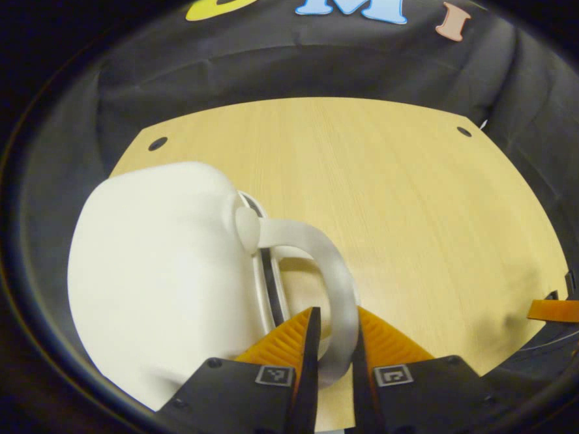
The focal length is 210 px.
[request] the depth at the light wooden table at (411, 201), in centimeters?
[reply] Approximately 27.7 cm.
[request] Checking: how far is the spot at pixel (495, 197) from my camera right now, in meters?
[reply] It's 0.252 m away.
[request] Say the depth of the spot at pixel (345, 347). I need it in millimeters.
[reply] Depth: 96 mm.
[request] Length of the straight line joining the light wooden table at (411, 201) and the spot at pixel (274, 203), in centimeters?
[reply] Somewhere around 20.8 cm.
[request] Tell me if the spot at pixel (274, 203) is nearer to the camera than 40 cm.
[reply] Yep
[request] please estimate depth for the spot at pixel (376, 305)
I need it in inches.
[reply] The spot at pixel (376, 305) sits about 7.9 in away.
